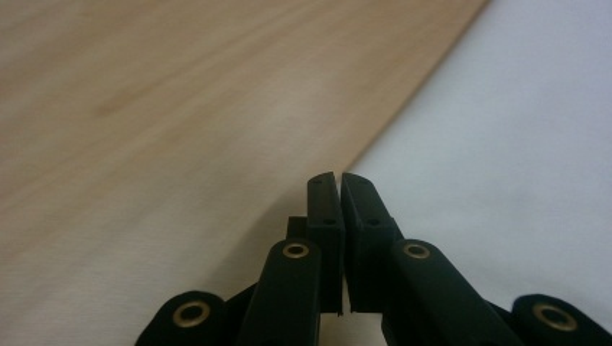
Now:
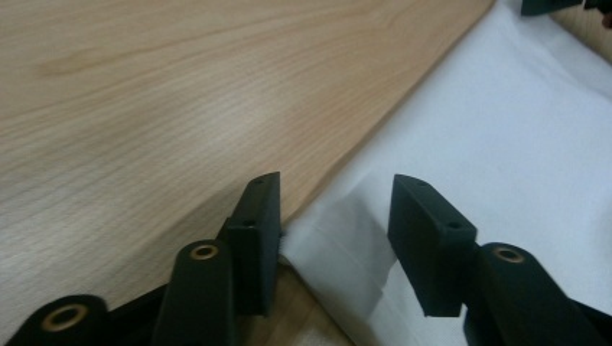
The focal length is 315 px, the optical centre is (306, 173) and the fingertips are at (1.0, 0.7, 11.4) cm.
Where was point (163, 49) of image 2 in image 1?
[190, 69]
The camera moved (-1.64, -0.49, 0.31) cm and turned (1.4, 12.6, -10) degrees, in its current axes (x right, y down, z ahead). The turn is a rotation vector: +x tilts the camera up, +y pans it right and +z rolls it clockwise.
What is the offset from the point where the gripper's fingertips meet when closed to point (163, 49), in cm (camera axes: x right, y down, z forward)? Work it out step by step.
Same point in image 1: (190, 69)
Lens distortion: small
Without the rotation = (190, 69) rotated by (-1.4, -12.6, 10) degrees = (127, 40)
Parallax in x = 127 - 163 = -36 px
Pixels from centre = 127 - 306 = -179 px
Depth = (focal length * move right - pixels from centre * move ahead) / parallax = (315 * (-1.64) - (-179) * 0.31) / (-36) = (-516.6 - (-55.49)) / (-36) = -461.11 / (-36) = 12.8 cm
Right of the camera = (x - centre x) * depth / focal length = (163 - 306) * 12.8 / 315 = -5.8 cm
Down from the camera = (y - centre y) * depth / focal length = (49 - 173) * 12.8 / 315 = -5.0 cm
From the fingertips = (right, down, depth) - fingertips = (-5.8, -5.0, 12.8) - (1.0, 0.7, 11.4) = (-6.8, -5.7, 1.4) cm
Between the fingers? no
